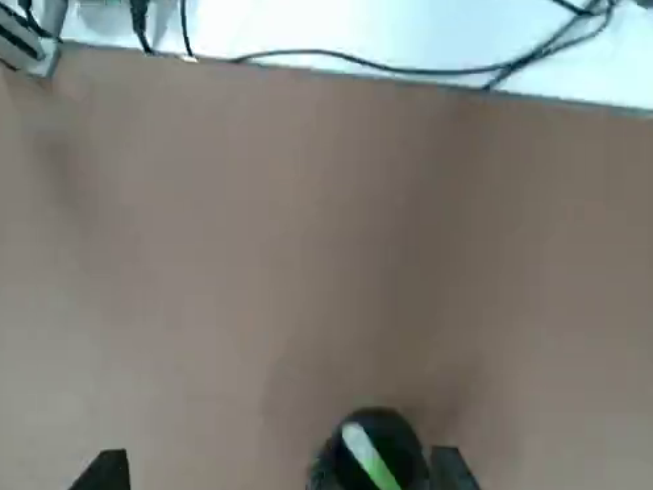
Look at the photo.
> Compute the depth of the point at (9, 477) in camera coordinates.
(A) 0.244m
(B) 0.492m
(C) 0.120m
(B) 0.492m
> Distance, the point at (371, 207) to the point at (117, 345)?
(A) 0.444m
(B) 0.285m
(B) 0.285m
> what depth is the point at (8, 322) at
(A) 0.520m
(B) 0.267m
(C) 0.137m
(A) 0.520m
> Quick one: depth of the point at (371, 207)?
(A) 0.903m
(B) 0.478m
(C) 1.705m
(B) 0.478m
